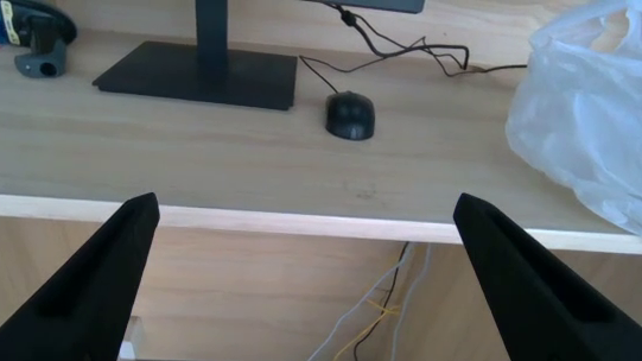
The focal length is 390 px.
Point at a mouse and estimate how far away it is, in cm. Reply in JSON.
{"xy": [350, 114], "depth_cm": 38.6}
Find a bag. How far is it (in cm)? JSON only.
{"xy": [583, 126], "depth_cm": 30.2}
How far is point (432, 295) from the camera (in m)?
0.820
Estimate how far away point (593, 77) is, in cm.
32.1
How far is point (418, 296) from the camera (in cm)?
88.1
